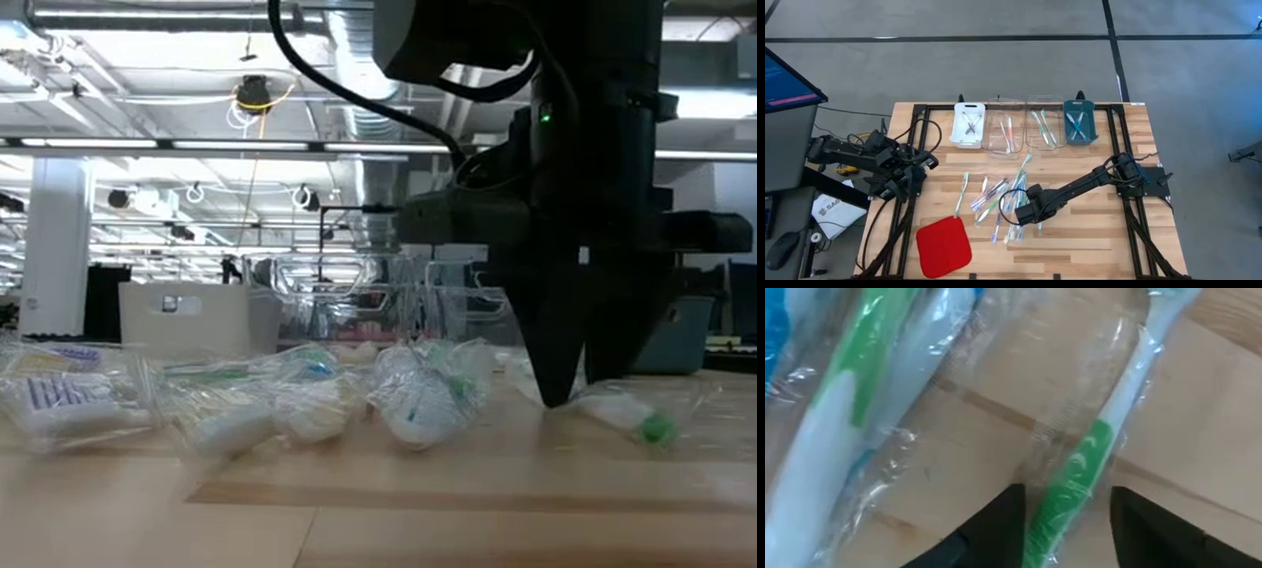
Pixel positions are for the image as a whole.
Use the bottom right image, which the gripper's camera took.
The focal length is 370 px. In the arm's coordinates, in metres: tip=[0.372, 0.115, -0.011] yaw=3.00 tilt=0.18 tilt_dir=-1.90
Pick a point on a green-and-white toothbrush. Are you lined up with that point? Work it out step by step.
Green-and-white toothbrush: at (1125, 401)
Where the gripper would land: (1069, 500)
Error right in the picture ≈ 0.015 m
Error up in the picture ≈ 0.028 m
Picture right, in the arm's axes = (cos(yaw), sin(yaw)) = (cos(3.00), sin(3.00)) = (-0.990, 0.141)
Picture up, in the arm's axes = (-sin(yaw), cos(yaw)) = (-0.141, -0.990)
Move = error right * picture right + error up * picture up = 0.015 * (-0.990, 0.141) + 0.028 * (-0.141, -0.990) = (-0.019, -0.026) m
New position = tip + move = (0.372, 0.115) + (-0.019, -0.026) = (0.353, 0.089) m
Distance to move = sqrt((-0.019)^2 + (-0.026)^2) = 0.032 m
Lined up (within 0.02 m)? 0.032 >= 0.02, so no
